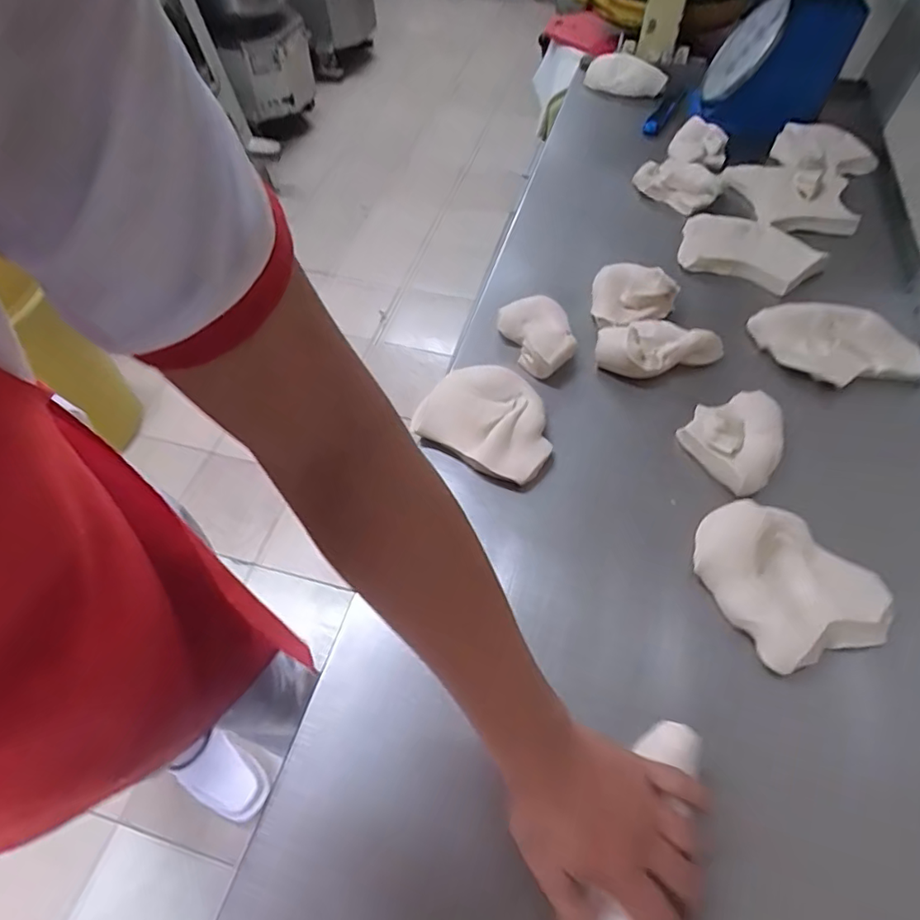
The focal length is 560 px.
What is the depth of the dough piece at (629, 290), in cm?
78.5
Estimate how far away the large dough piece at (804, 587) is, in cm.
53.8
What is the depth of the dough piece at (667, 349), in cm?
72.4
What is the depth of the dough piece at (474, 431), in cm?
66.8
